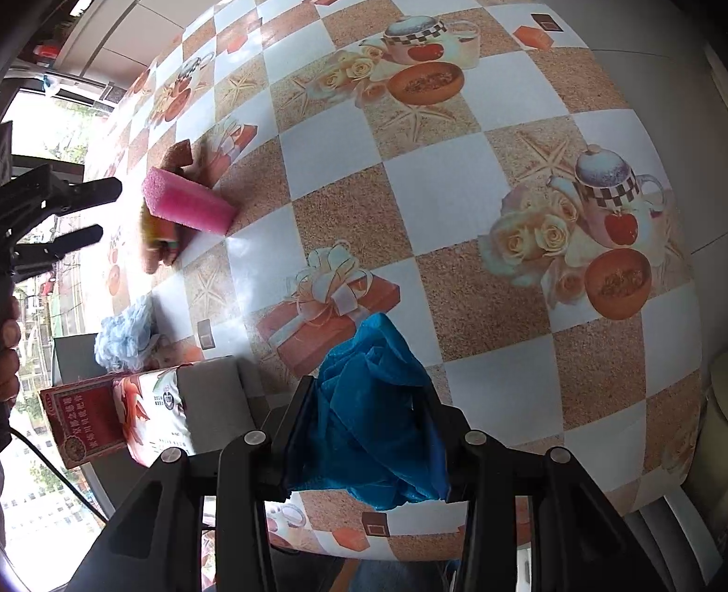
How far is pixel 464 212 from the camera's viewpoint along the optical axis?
0.15 metres

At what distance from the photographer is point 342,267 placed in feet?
0.57

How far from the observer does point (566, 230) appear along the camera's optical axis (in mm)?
129

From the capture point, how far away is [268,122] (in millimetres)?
190

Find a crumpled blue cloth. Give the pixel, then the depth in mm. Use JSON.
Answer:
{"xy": [368, 410], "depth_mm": 89}

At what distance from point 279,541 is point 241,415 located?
0.483 feet

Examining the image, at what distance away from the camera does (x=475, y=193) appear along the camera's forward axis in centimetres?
14.6

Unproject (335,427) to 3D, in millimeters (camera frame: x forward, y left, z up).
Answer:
(90, 10, -44)

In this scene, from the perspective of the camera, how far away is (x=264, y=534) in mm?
45

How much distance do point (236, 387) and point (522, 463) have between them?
7.70 inches

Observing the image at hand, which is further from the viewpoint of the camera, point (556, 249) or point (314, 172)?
point (314, 172)

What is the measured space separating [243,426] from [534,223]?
23.7 cm

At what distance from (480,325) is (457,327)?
0.01 m

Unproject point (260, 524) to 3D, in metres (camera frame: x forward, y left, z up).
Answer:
(0.047, 0.024, -0.051)

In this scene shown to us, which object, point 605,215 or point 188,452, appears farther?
point 188,452

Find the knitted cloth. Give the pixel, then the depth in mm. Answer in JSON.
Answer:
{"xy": [127, 337], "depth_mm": 209}

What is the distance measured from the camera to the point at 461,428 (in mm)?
80

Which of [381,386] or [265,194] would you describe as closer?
[381,386]

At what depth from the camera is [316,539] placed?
0.589ft

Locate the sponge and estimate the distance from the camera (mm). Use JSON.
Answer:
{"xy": [190, 204], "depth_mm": 160}
